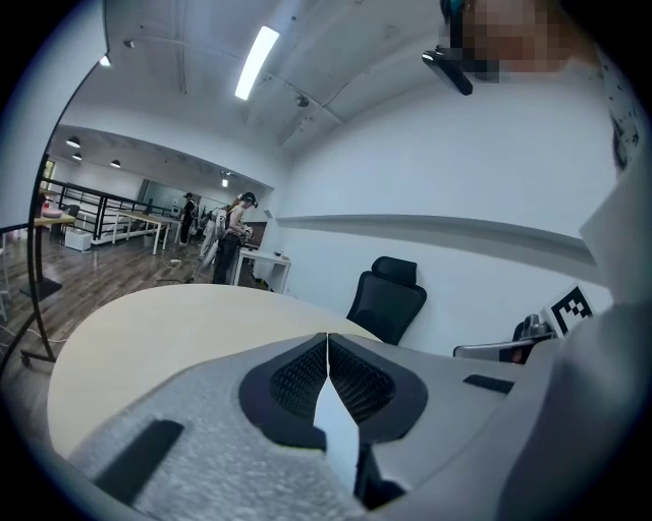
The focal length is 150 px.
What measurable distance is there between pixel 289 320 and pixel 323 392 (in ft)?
1.294

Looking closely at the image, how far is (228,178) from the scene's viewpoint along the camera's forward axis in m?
3.964

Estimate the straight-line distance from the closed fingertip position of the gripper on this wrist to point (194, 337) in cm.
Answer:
42.1

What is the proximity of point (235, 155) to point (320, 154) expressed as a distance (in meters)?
1.721

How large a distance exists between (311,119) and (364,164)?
1.477 metres

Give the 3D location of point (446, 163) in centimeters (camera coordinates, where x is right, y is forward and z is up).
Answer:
(81.9, 79.0, 64.3)

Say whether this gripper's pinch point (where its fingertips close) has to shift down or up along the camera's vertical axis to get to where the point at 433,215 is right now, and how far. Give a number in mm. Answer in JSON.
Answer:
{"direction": "up", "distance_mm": 319}

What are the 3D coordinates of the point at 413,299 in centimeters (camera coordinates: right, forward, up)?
(55.6, 89.2, -27.2)

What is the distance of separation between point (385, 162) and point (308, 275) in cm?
153.8

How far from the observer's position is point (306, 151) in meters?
2.621

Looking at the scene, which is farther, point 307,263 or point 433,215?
point 307,263

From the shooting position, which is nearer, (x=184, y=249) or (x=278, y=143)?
(x=278, y=143)

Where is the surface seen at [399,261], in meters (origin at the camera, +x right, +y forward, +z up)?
(0.529, 1.045, -0.026)

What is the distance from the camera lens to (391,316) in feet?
3.075

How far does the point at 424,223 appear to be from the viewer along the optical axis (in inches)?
39.02

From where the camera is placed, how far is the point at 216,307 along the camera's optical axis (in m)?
0.477

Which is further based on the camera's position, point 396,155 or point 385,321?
point 396,155

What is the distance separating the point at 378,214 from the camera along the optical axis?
1163 millimetres

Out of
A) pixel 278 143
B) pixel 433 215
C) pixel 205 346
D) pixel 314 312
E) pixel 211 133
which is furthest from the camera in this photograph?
pixel 278 143

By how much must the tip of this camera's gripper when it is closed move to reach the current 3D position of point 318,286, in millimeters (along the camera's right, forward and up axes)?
(-101, 1671, -288)

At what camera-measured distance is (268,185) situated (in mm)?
2926

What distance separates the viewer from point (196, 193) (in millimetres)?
3518

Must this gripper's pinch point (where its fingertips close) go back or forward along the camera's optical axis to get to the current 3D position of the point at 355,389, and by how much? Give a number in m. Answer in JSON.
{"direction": "back", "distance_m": 0.038}

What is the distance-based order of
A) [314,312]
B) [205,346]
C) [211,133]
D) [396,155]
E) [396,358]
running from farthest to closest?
[211,133] → [396,155] → [314,312] → [205,346] → [396,358]

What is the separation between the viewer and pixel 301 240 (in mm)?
2313

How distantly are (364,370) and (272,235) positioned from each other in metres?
3.288

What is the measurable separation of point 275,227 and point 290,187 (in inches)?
34.79
